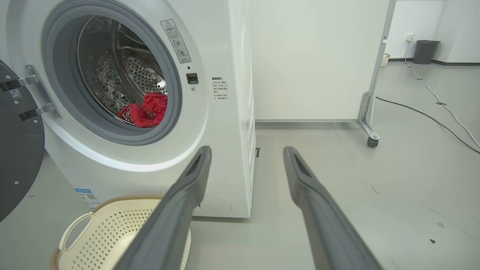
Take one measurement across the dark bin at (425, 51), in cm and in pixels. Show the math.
True size ~ 22.5 cm
Edge pixels: (415, 49), (434, 53)
Size in pixels = sqrt((434 - 415)**2 + (53 - 49)**2) = 19 px
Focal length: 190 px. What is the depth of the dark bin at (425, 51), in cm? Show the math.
Depth = focal length * true size / size in pixels = 190 * 22.5 / 19 = 225.0 cm
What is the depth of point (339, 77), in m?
0.885
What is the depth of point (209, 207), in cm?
57.8
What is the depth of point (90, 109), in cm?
49.2
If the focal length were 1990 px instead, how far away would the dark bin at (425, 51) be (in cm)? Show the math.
Depth = focal length * true size / size in pixels = 1990 * 22.5 / 19 = 2356.6 cm
